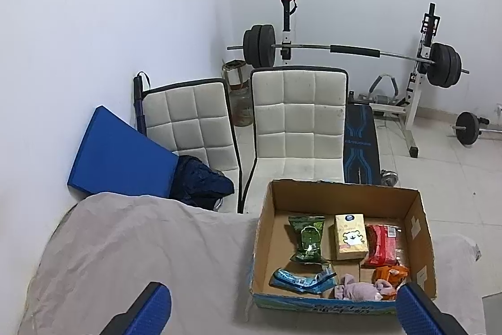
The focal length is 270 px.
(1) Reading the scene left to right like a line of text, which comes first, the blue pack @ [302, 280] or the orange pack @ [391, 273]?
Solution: the blue pack
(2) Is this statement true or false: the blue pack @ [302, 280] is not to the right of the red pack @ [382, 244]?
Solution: true
